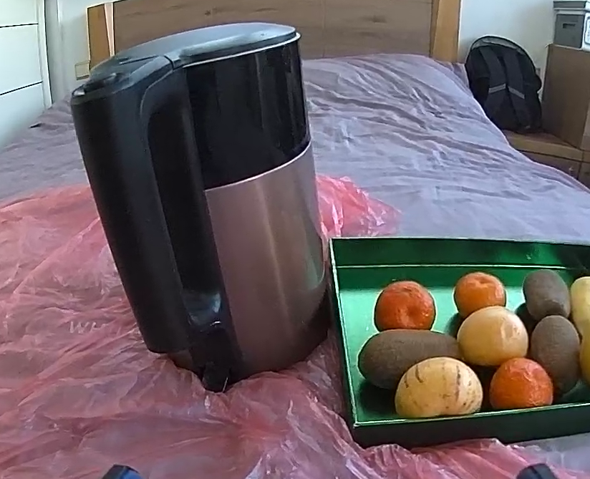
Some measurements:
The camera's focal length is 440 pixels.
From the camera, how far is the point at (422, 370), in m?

0.24

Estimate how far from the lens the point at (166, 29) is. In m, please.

1.68

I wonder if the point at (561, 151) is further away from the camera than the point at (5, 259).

yes

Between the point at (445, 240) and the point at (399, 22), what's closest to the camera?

point at (445, 240)

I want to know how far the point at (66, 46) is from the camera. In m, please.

1.75

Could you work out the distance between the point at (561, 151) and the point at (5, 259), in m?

1.76

